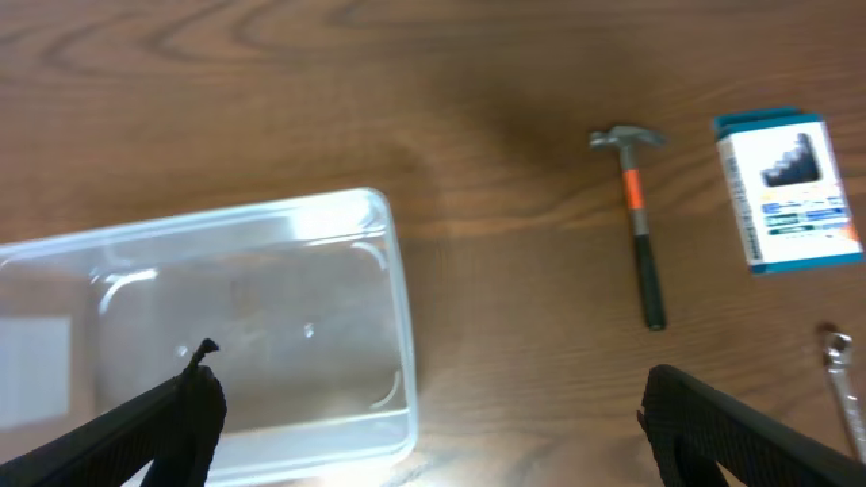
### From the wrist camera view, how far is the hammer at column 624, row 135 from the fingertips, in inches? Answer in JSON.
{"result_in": 14.9}

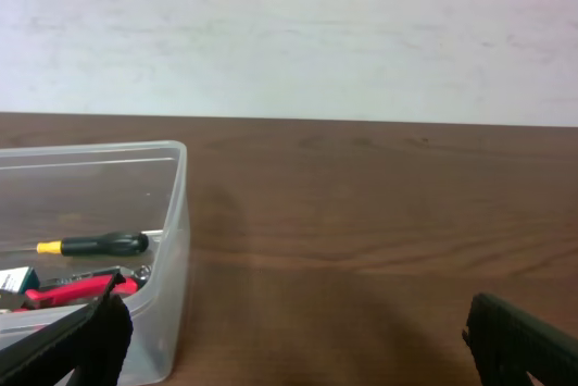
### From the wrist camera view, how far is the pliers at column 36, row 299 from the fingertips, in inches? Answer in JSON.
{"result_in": 9.6}

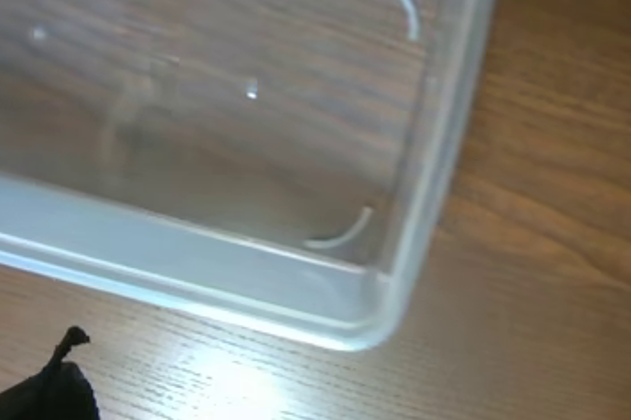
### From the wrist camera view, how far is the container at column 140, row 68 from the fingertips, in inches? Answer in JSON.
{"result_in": 10.5}

